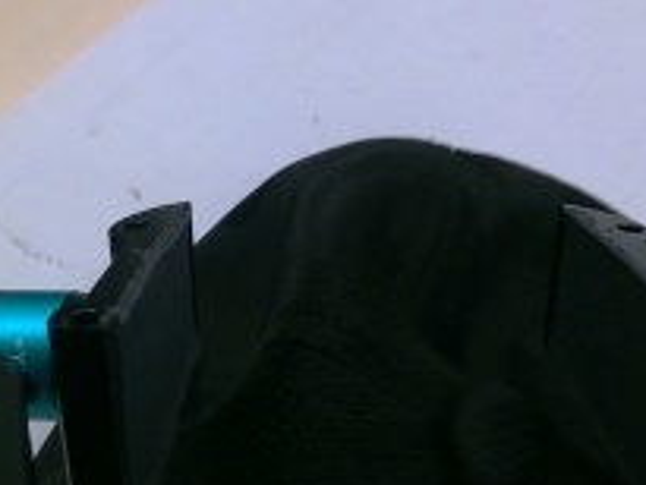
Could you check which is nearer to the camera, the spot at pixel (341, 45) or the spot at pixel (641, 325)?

spot at pixel (641, 325)

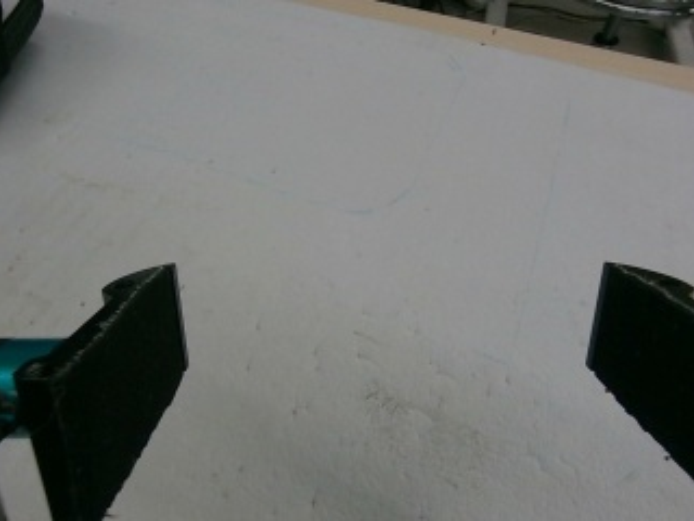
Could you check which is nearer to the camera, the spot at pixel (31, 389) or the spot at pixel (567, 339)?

spot at pixel (31, 389)

